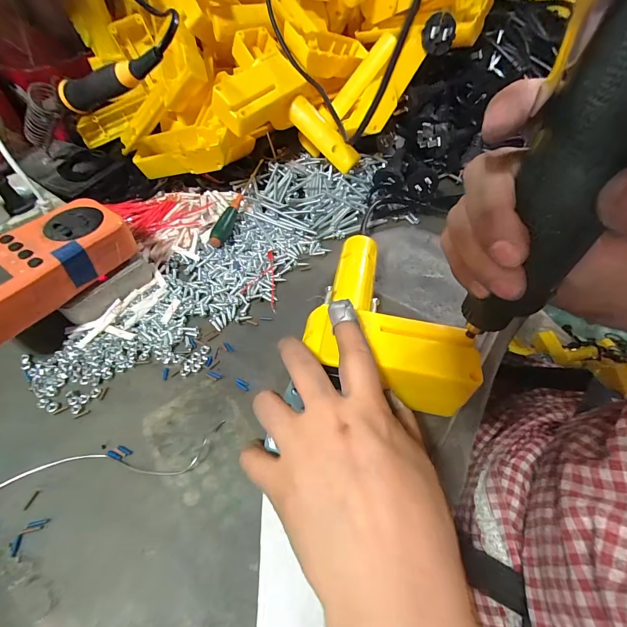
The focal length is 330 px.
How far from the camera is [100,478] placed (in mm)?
213

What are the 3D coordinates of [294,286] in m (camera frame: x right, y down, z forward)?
(-0.018, -0.025, 0.313)

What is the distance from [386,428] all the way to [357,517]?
0.04 meters

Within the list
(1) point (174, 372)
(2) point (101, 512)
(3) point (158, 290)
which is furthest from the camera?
(3) point (158, 290)

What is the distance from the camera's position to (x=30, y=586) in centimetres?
18.0

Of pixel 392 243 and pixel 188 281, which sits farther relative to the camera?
pixel 392 243

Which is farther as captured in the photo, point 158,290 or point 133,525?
point 158,290

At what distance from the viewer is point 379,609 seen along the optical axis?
117 millimetres

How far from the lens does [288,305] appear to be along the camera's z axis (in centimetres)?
29.8

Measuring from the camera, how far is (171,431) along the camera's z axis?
0.23m

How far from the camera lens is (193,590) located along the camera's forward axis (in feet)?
0.58

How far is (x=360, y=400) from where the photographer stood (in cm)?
17.2

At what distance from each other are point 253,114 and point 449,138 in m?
0.22

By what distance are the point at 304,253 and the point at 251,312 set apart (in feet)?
0.29

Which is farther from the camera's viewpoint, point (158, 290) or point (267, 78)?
point (267, 78)

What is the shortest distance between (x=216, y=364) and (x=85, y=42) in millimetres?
596

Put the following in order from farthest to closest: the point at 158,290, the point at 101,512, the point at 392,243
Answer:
the point at 392,243 > the point at 158,290 > the point at 101,512

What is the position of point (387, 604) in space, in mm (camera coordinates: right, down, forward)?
(26, 102, 117)

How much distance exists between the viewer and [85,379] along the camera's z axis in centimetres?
25.6

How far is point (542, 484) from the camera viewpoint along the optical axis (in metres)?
0.22

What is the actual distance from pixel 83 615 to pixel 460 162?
52.2cm

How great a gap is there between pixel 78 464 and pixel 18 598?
0.07 metres

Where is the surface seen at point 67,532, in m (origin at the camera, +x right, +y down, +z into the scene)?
(-0.144, 0.128, 0.195)
